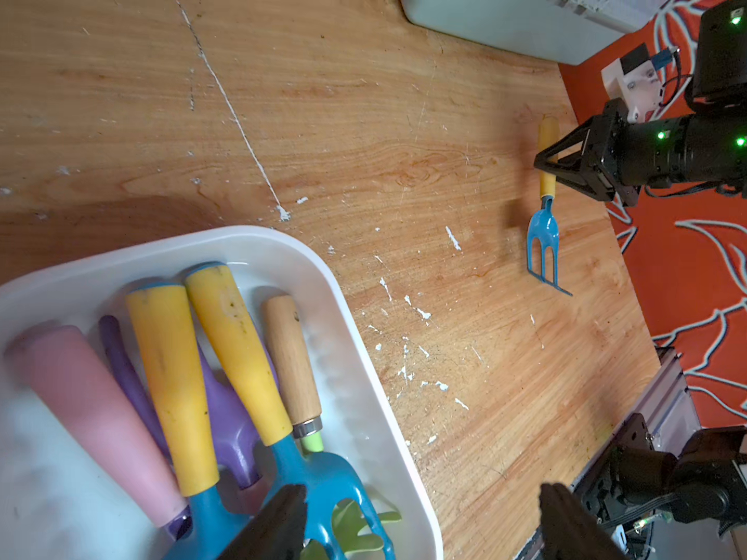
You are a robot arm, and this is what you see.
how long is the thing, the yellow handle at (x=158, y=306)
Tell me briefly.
The overall length of the yellow handle at (x=158, y=306) works out to 10.0cm.
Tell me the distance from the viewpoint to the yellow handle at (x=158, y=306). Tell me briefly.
The yellow handle at (x=158, y=306) appears at a camera distance of 17.4cm.
